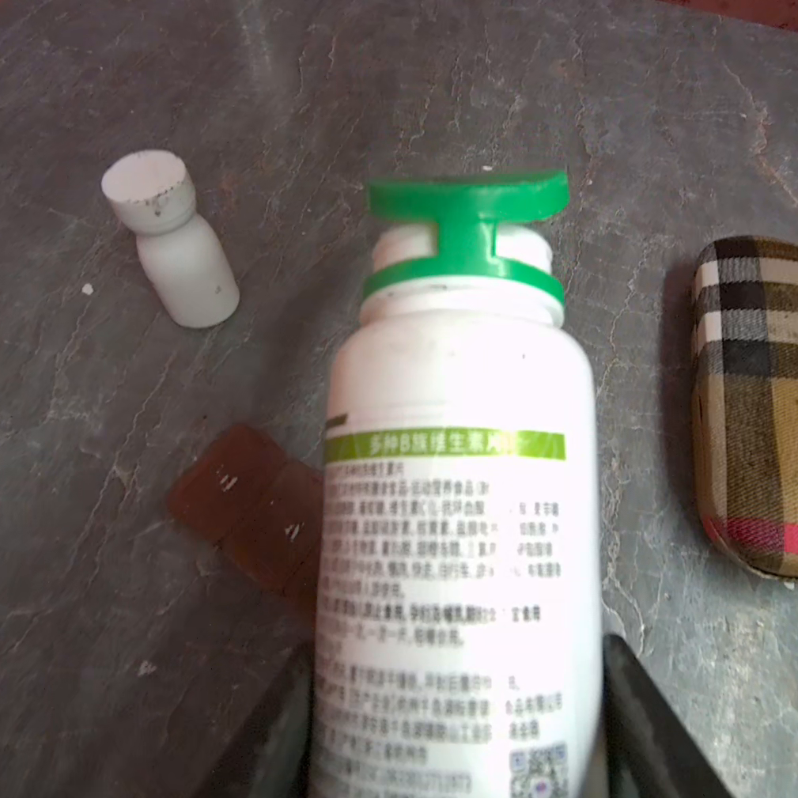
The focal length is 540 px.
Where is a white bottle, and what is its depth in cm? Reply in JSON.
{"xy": [455, 742], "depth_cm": 6.8}
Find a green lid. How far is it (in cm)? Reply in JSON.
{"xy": [475, 202], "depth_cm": 9.0}
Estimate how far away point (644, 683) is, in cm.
8.1
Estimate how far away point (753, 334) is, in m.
0.230
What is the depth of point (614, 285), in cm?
28.9
